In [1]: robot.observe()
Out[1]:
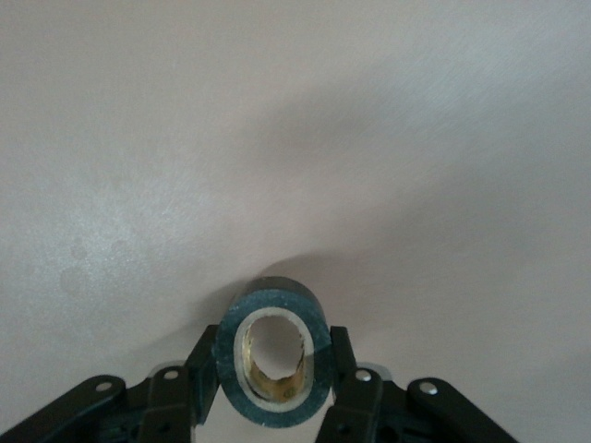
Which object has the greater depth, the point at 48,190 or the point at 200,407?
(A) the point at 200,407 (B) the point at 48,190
(B)
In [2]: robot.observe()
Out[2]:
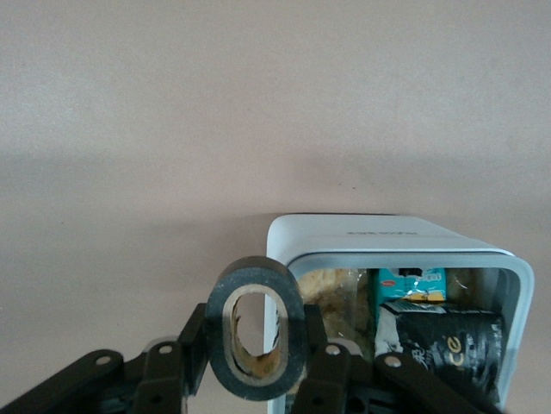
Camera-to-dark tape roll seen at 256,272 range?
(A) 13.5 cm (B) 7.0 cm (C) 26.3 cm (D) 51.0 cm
(A)
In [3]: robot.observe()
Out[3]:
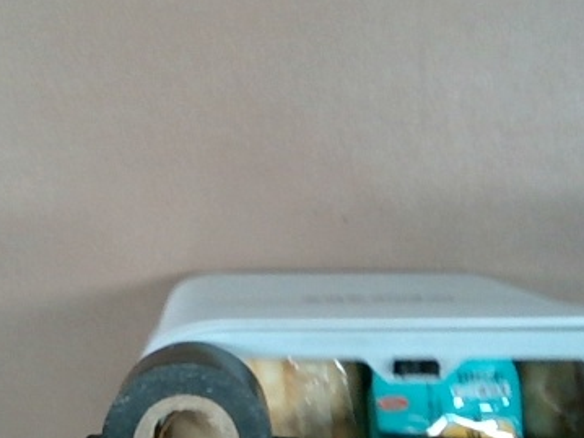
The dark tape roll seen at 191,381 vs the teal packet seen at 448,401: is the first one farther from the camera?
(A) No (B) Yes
(A)
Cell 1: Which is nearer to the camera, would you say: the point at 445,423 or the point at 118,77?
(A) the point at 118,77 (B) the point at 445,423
(B)
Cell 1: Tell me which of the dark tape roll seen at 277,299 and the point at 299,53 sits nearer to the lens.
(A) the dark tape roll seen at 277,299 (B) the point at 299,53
(A)
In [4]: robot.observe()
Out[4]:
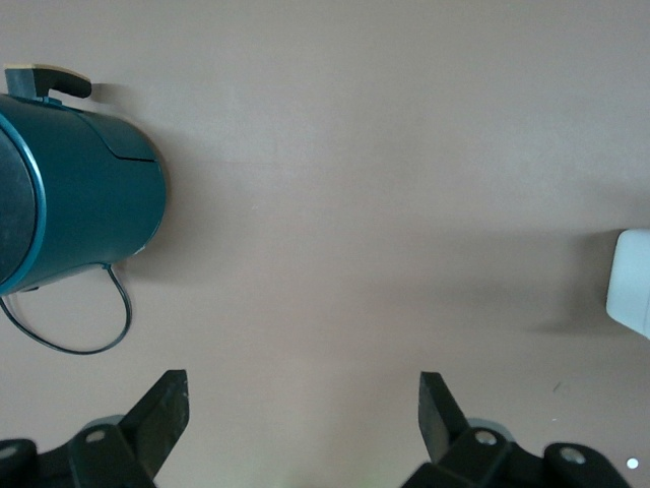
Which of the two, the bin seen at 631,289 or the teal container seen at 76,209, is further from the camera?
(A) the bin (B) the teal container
(A)
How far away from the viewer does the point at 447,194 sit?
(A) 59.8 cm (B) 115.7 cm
(A)
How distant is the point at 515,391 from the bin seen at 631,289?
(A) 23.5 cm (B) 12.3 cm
(A)
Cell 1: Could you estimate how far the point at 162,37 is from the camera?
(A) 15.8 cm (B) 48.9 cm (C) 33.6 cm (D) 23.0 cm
(A)
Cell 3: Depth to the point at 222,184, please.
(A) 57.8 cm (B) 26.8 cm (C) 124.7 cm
(B)
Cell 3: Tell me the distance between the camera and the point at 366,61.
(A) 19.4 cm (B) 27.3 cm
(B)
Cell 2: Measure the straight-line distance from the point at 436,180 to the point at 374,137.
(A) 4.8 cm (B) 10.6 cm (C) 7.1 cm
(C)
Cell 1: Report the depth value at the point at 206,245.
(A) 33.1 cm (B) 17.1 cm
(B)
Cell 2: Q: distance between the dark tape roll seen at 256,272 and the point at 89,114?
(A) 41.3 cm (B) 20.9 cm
(B)
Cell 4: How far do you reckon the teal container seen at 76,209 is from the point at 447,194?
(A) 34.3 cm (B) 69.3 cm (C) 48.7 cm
(C)
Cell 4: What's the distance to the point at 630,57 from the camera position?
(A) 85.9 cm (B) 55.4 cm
(B)
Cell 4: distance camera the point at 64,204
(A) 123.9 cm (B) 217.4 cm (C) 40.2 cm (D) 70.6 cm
(C)
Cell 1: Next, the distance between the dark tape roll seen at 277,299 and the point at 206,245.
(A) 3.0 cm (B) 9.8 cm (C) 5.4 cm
(C)
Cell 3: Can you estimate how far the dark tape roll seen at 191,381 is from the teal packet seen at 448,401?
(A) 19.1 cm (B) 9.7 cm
(B)
